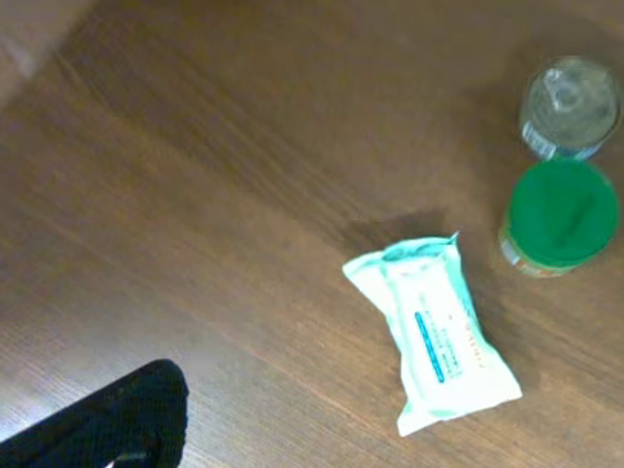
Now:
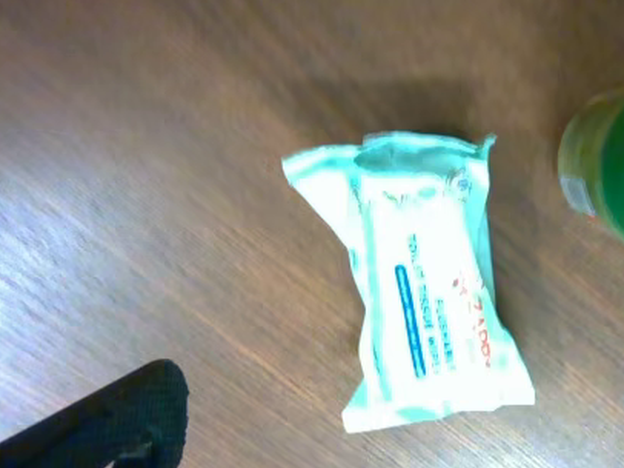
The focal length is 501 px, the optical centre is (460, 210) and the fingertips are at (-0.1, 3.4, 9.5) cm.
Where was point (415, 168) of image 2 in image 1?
[416, 256]
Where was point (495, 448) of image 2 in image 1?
[507, 444]
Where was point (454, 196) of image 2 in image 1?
[440, 266]
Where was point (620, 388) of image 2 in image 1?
[584, 384]
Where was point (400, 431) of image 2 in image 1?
[437, 441]
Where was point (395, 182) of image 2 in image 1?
[406, 265]
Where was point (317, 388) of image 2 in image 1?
[379, 420]
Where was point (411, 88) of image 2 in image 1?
[407, 219]
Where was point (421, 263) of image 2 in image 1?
[428, 309]
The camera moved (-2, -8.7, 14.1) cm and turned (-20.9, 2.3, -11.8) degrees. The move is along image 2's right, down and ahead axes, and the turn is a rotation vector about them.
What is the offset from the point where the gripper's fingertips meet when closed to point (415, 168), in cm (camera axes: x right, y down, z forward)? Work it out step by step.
In image 1: (416, 256)
Lens distortion: small
Without the rotation = (416, 256) rotated by (20.9, -2.3, 11.8) degrees = (404, 58)
Shift in y = 58 - 168 = -110 px
Pixels from centre = 58 - 210 = -152 px
Depth = (focal length * move down - pixels from centre * move ahead) / shift = (501 * (-8.7) - (-152) * 14.1) / (-110) = (-4358.7 - (-2143.2)) / (-110) = -2215.5 / (-110) = 20.1 cm
Right of the camera = (x - centre x) * depth / focal length = (415 - 460) * 20.1 / 501 = -1.8 cm
Down from the camera = (y - centre y) * depth / focal length = (168 - 210) * 20.1 / 501 = -1.7 cm
From the fingertips = (right, down, depth) - fingertips = (-1.8, -1.7, 20.1) - (-0.1, 3.4, 9.5) = (-1.7, -5.1, 10.6) cm
Would closing now pinch that exact spot? no
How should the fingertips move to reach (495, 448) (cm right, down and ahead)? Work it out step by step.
In image 1: (507, 444)
Lens distortion: small
Without the rotation = (507, 444) rotated by (20.9, -2.3, 11.8) degrees = (457, 249)
Shift in y = 249 - 448 = -199 px
Pixels from centre = 249 - 210 = 39 px
Depth = (focal length * move down - pixels from centre * move ahead) / shift = (501 * (-8.7) - 39 * 14.1) / (-199) = (-4358.7 - 549.9) / (-199) = -4908.6 / (-199) = 24.7 cm
Right of the camera = (x - centre x) * depth / focal length = (495 - 460) * 24.7 / 501 = 1.7 cm
Down from the camera = (y - centre y) * depth / focal length = (448 - 210) * 24.7 / 501 = 11.7 cm
From the fingertips = (right, down, depth) - fingertips = (1.7, 11.7, 24.7) - (-0.1, 3.4, 9.5) = (1.8, 8.3, 15.2) cm
Would closing now pinch that exact spot? no
